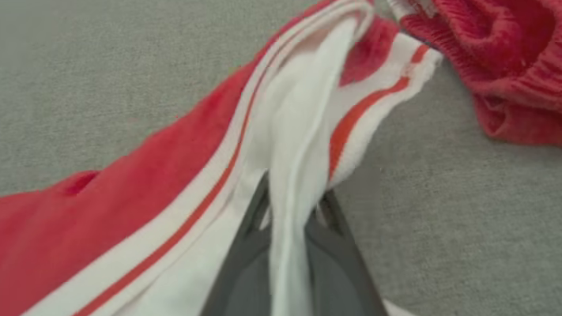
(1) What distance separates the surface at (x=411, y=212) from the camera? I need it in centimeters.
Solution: Around 14.4 cm
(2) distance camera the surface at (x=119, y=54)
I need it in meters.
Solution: Around 0.226 m
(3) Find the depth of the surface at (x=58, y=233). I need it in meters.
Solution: Around 0.133 m
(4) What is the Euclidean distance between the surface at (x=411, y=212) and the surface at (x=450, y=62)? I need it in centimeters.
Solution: Around 8.6 cm
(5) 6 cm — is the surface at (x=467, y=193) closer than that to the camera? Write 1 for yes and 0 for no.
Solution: 0
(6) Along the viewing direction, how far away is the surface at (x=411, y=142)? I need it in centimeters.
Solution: Around 16.2 cm
